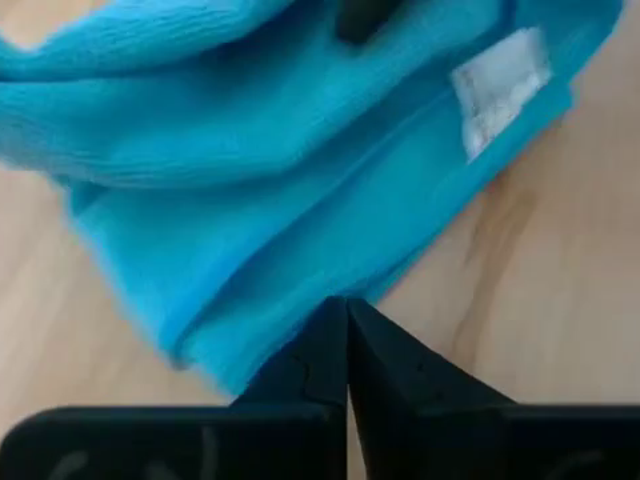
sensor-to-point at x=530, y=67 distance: 12.0 centimetres
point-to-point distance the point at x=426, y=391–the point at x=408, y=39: 8.5 centimetres
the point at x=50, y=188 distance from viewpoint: 16.2 centimetres
